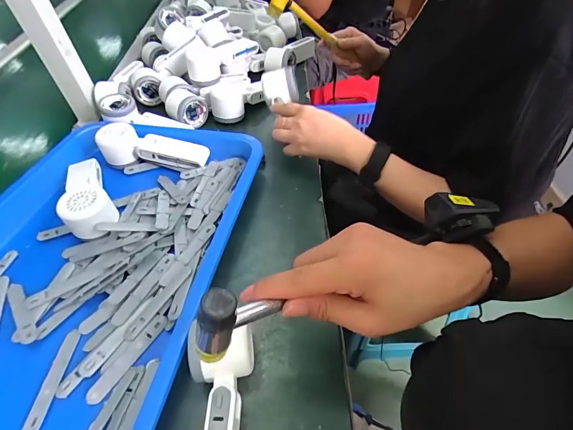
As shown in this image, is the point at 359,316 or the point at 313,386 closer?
the point at 359,316

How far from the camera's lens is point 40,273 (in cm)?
41.8

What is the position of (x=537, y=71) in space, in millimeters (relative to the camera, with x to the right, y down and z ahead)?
(274, -156, 354)

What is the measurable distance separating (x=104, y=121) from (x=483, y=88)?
582 mm

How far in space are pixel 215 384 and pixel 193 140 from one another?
0.377 m

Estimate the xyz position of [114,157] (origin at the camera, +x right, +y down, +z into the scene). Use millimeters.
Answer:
(-268, -90, 526)

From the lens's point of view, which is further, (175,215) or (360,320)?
(175,215)

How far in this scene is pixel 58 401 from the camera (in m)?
0.320

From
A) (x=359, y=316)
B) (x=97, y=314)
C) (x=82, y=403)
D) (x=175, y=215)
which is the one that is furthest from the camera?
(x=175, y=215)

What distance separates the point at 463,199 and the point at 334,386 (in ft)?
0.707

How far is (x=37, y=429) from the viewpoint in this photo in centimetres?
30.6

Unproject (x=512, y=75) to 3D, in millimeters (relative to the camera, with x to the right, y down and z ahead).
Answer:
(255, -157, 367)

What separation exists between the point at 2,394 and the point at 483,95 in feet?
1.962

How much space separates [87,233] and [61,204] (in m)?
0.048

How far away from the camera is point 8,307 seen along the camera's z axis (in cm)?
38.2

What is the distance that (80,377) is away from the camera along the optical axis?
0.331m

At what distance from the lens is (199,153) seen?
1.799 ft

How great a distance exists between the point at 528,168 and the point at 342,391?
353 mm

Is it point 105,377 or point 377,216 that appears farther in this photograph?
point 377,216

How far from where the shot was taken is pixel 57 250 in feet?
1.435

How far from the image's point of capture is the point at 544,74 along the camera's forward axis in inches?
13.93

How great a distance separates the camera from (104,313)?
14.64 inches

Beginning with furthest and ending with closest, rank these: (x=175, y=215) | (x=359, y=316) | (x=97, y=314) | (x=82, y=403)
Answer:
(x=175, y=215) → (x=97, y=314) → (x=82, y=403) → (x=359, y=316)
